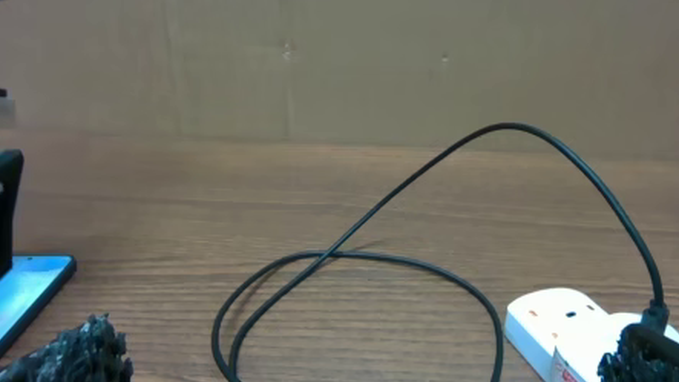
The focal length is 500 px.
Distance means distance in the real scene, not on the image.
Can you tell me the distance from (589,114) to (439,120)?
0.18 meters

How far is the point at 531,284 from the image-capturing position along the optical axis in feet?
1.27

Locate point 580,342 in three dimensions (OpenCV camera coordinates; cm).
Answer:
(13.7, 8.6, 27.6)

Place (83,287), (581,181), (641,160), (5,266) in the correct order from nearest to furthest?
1. (5,266)
2. (83,287)
3. (581,181)
4. (641,160)

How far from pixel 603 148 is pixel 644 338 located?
0.58 meters

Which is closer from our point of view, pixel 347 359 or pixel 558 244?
pixel 347 359

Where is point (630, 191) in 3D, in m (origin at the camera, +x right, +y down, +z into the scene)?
(0.315, 0.000, 0.513)

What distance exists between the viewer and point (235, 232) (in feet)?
1.54

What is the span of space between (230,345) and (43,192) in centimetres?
32.6

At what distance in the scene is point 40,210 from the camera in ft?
1.69

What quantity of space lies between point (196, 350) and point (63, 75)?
1.607 feet

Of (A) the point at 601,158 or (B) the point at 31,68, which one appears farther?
(B) the point at 31,68

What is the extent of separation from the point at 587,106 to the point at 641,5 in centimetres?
12.4

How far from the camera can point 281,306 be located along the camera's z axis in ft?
1.24

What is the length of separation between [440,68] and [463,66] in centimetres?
2.7

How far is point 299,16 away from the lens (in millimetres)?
581

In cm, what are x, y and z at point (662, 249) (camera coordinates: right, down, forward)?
(28.7, 5.2, 42.1)

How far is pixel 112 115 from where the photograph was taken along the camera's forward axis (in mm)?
684

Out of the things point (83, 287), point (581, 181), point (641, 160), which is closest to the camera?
point (83, 287)

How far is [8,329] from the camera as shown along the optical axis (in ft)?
1.18

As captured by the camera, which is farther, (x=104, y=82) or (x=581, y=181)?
(x=104, y=82)

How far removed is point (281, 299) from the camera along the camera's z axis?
0.39 m

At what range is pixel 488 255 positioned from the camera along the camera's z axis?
424 mm
